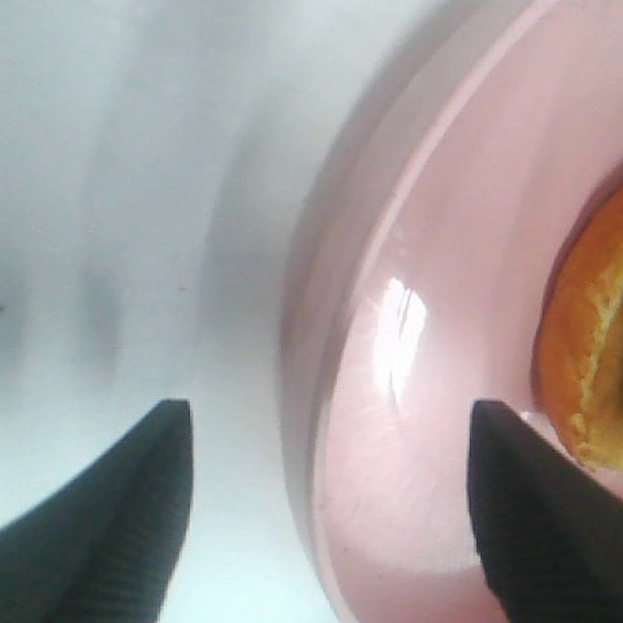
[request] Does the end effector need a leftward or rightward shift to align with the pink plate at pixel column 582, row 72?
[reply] right
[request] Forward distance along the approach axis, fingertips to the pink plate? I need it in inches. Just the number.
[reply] 3.4
